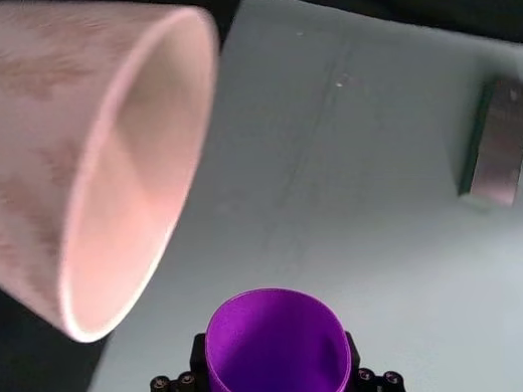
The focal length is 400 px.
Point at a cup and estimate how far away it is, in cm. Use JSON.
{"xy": [67, 110], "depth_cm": 10.3}
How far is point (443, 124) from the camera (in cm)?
80.9
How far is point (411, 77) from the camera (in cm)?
82.6
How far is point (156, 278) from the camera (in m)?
0.75
